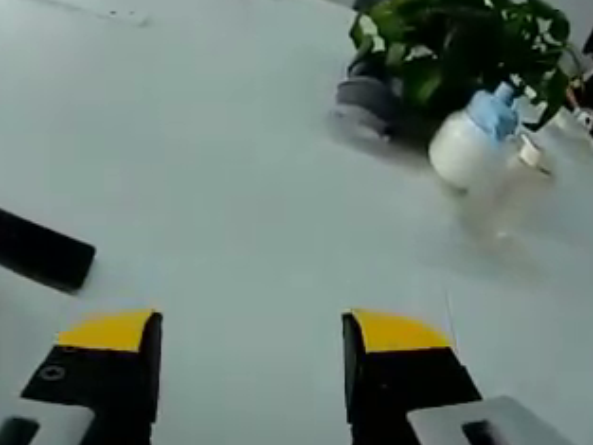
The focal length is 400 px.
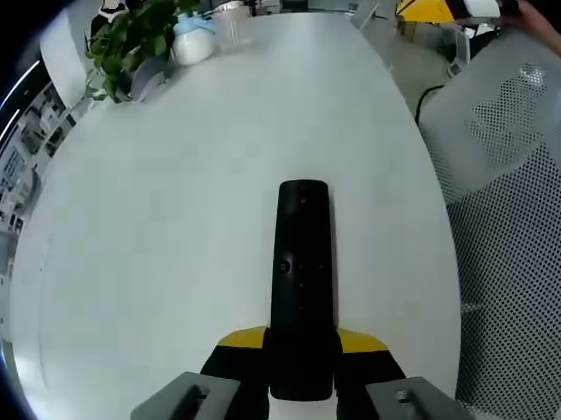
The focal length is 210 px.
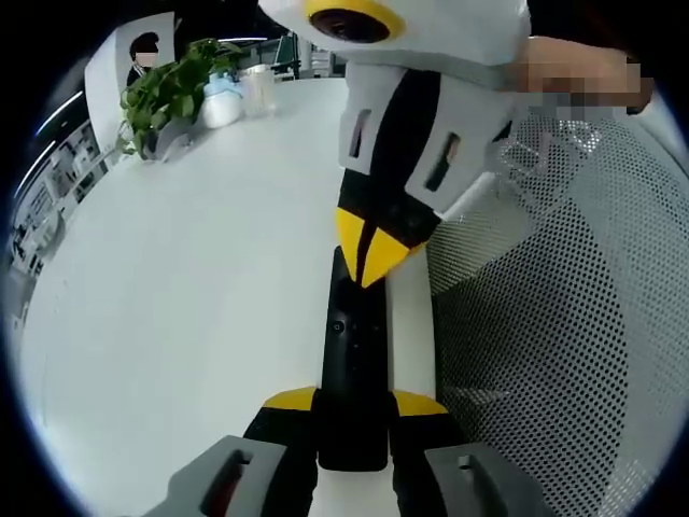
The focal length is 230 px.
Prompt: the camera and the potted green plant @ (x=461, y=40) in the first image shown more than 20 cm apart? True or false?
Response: True

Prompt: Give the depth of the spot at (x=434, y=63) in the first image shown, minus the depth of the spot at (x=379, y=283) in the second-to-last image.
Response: 36.9 cm

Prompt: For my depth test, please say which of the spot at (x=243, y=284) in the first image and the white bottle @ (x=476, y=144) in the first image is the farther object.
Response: The white bottle @ (x=476, y=144) in the first image

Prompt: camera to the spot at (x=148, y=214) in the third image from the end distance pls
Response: ~32.6 cm

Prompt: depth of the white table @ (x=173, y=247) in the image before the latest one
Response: ~16.5 cm

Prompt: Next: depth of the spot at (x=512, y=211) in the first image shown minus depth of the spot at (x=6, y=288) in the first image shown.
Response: ~19.7 cm

